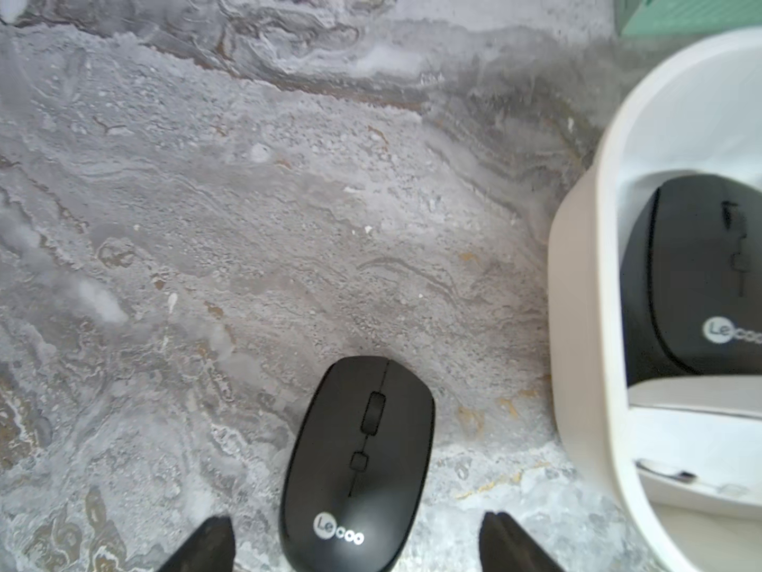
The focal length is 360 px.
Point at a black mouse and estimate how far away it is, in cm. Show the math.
Position in the image: (363, 444)
Endpoints: (291, 457), (421, 490)
Size in the image = sqrt((421 - 291)^2 + (490 - 457)^2) = 134 px
Real size ≈ 5.5 cm
Depth = focal length * real size / size in the image = 360 * 5.5 / 134 = 14.8 cm
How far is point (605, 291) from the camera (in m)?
0.105
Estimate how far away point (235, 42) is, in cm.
19.4
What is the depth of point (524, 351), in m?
0.169
